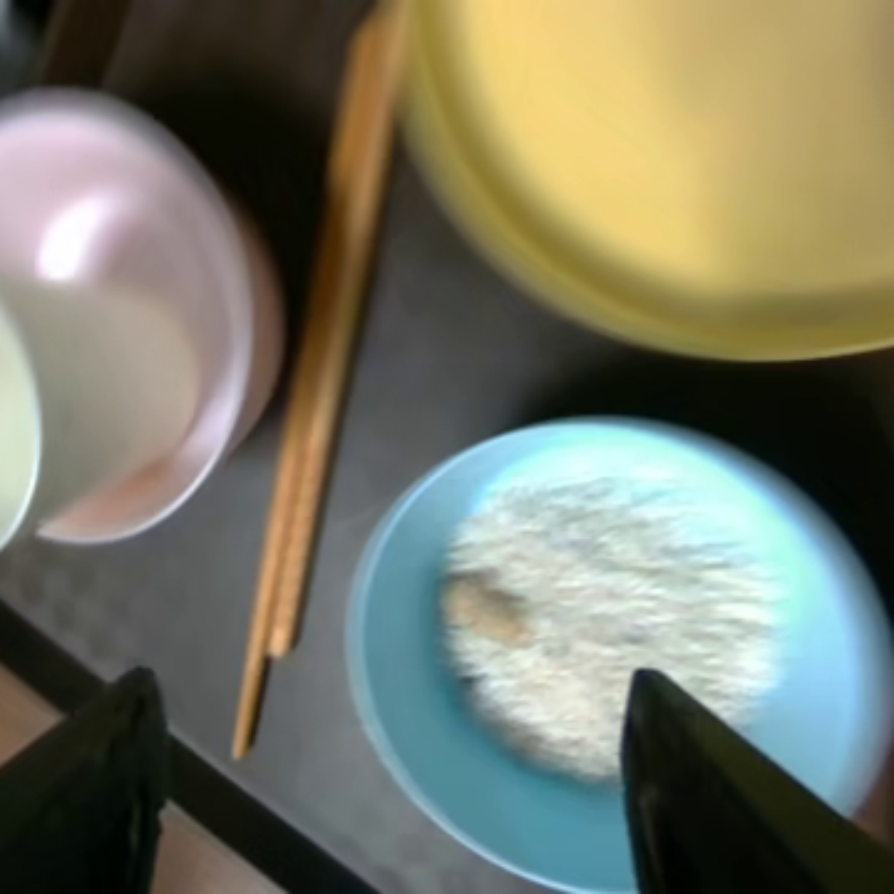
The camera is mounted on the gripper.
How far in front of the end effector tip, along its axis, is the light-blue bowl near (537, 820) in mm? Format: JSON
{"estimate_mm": 91}
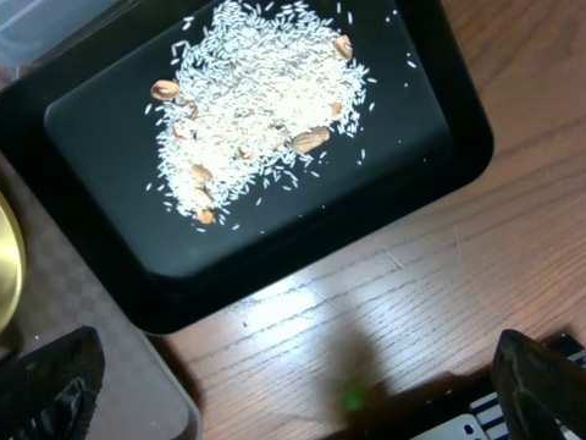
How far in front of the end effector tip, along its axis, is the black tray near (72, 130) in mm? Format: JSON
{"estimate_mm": 204}
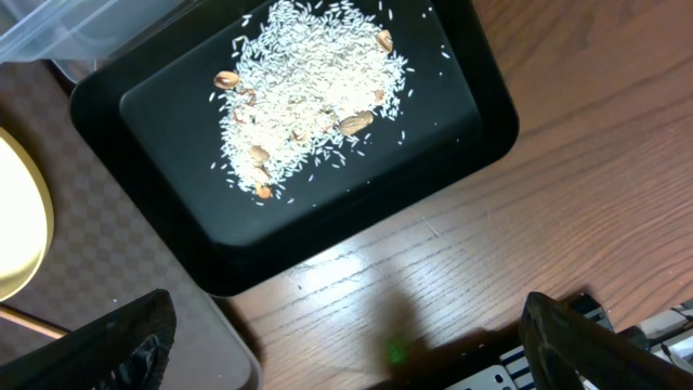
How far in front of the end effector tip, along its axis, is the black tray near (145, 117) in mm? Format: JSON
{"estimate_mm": 203}
